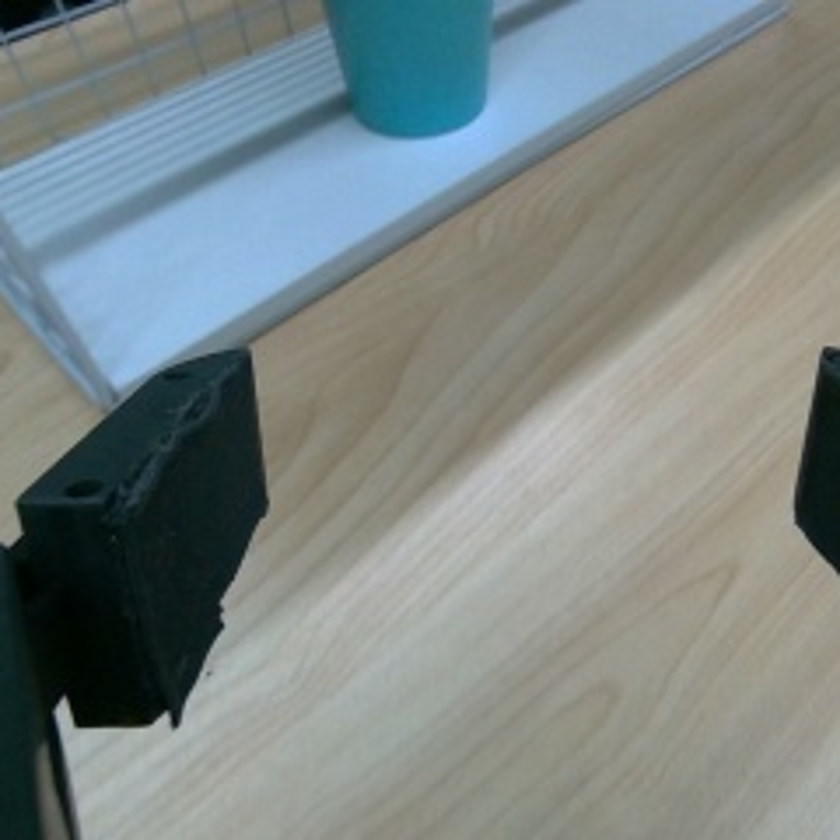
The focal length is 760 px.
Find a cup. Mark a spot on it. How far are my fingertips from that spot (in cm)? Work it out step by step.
Where the fingertips would meet: at (513, 387), depth: about 10.8 cm
Cup: at (411, 61), depth: about 29.5 cm
Ahead = object depth - fingertip depth = 29.5 - 10.8 = 18.7 cm
Right of the fingertips: about -3.1 cm
Down from the fingertips: about -13.5 cm
Straight-line distance = sqrt(ahead^2 + right^2 + down^2) = sqrt(18.7^2 + (-3.1)^2 + (-13.5)^2) = 23.3 cm
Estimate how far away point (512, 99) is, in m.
0.338
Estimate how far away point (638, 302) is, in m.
0.271
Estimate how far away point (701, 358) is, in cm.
25.3
